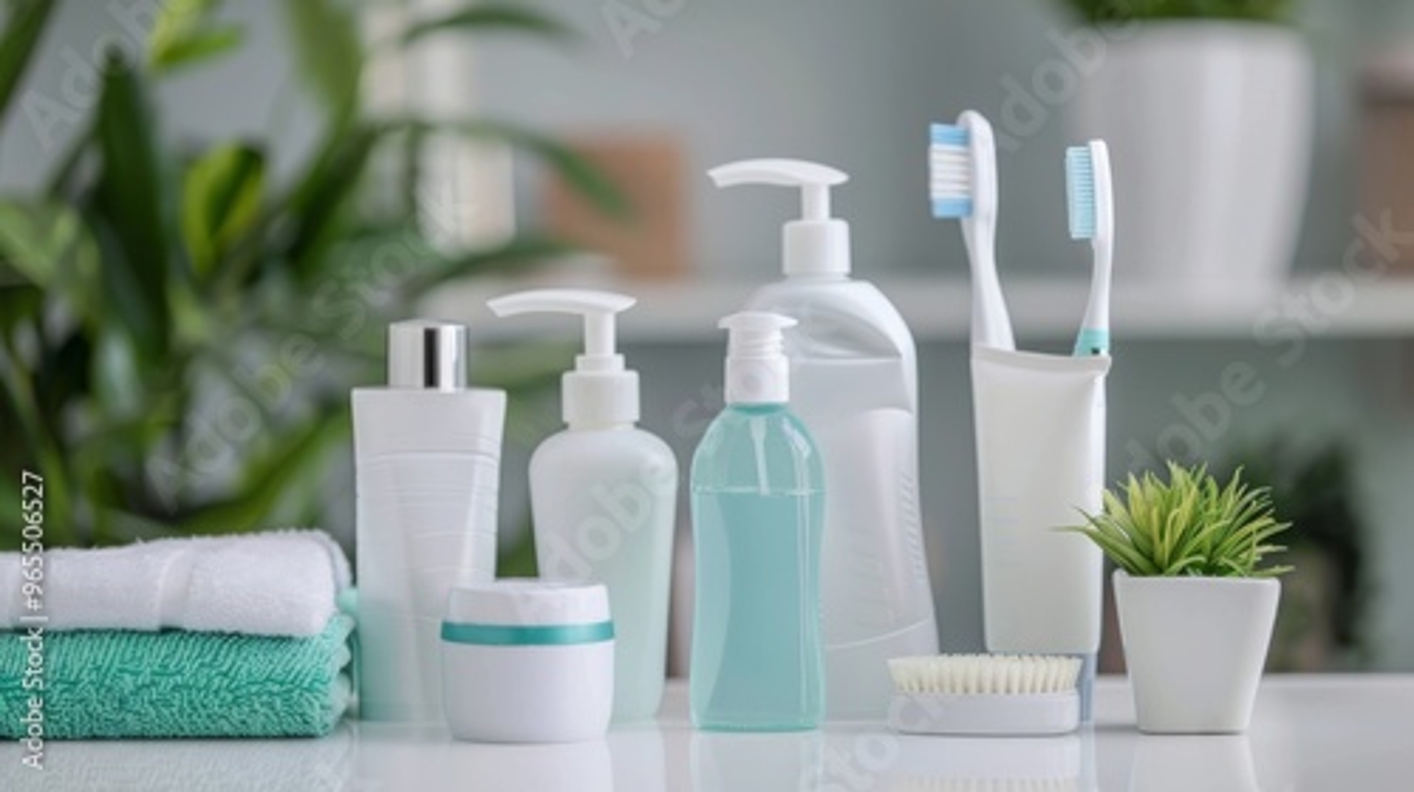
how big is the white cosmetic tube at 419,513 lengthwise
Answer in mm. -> 137 millimetres
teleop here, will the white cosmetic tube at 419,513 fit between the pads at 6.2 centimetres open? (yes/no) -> yes
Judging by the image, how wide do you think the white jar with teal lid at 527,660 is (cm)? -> 5.5 centimetres
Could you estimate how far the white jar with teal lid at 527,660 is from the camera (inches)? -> 45.3 inches
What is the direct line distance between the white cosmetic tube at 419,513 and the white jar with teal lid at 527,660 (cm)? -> 8.7 centimetres
